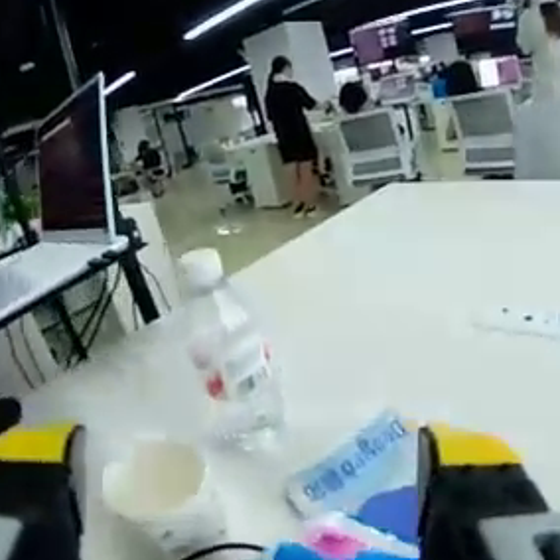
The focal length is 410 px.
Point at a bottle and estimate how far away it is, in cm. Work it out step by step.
Position in the image: (231, 355)
Opposite edges: (192, 357), (265, 340)
Apparent size = sqrt((265 - 192)^2 + (357 - 340)^2) = 75 px
Physical size: about 5.7 cm
Distance = focal length * physical size / apparent size = 410 * 5.7 / 75 = 31.2 cm
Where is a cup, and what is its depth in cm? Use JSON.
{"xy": [156, 488], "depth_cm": 22.9}
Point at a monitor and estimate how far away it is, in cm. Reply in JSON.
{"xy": [77, 204], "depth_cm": 62.3}
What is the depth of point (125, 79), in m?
5.145
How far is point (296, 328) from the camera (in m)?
0.513
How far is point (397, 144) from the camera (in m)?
2.684
